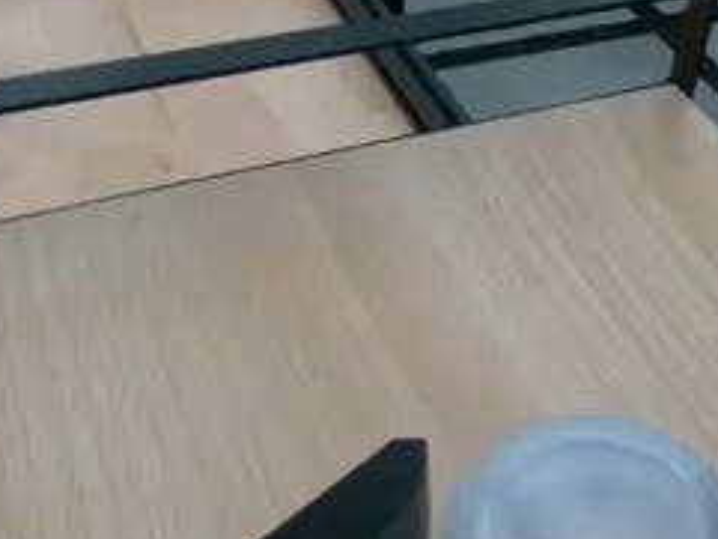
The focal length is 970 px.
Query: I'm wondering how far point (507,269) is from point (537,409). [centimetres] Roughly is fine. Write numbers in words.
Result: Four centimetres.
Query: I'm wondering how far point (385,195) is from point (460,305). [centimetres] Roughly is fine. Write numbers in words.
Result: Four centimetres.
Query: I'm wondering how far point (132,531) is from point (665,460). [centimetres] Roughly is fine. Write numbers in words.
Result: Ten centimetres.
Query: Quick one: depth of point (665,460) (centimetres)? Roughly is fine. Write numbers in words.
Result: Ten centimetres.
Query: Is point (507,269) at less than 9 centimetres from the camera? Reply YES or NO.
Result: NO.
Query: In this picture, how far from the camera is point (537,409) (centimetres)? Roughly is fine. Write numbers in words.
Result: Eighteen centimetres.
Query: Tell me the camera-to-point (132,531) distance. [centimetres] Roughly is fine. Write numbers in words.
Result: Seventeen centimetres.
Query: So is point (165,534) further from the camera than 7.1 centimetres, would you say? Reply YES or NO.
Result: YES.
